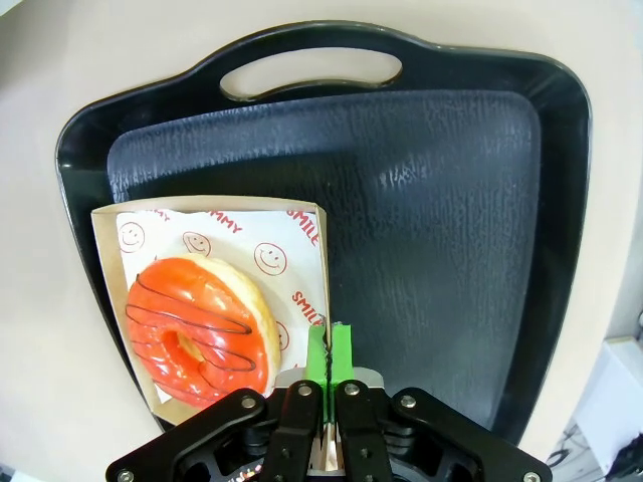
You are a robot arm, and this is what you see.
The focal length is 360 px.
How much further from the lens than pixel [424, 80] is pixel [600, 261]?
0.050 metres
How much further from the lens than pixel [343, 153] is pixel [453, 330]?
0.044 metres
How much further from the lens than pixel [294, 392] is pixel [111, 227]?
0.072 metres
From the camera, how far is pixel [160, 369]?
0.186 metres
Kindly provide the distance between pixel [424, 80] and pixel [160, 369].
0.208 metres
